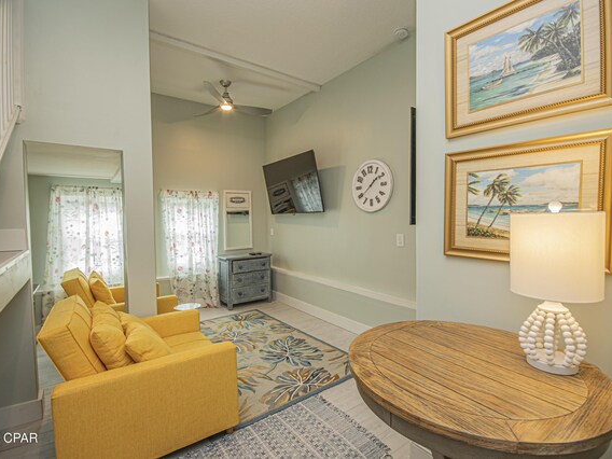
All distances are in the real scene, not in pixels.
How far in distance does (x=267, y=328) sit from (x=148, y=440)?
224 cm

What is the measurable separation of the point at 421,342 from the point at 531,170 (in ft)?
2.87

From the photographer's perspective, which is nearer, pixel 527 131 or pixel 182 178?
pixel 527 131

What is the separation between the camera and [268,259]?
16.5ft

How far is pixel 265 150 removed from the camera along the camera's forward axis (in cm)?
542

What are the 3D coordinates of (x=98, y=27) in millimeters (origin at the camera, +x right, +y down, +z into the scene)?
(-1636, -1594, 2386)

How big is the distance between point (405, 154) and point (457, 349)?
240 cm

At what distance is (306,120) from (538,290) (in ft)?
13.2

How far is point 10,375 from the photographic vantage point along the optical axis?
2.11 meters

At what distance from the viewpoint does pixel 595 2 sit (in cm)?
113

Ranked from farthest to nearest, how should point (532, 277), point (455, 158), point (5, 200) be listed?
point (5, 200) > point (455, 158) > point (532, 277)

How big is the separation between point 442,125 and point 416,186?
352 mm

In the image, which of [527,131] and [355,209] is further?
[355,209]

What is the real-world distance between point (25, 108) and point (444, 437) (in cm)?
305

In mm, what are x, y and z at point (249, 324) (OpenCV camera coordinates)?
(-750, 1262, 4017)

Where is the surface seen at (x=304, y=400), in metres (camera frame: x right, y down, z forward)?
(-0.01, 1.32, 2.35)

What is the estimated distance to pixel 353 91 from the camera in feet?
12.3

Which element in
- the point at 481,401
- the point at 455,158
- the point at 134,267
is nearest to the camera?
the point at 481,401

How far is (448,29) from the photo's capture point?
1579 millimetres

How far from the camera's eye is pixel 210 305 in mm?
4776

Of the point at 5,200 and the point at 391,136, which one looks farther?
the point at 391,136

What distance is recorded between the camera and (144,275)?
2.59 meters

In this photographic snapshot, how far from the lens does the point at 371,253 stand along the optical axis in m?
3.62
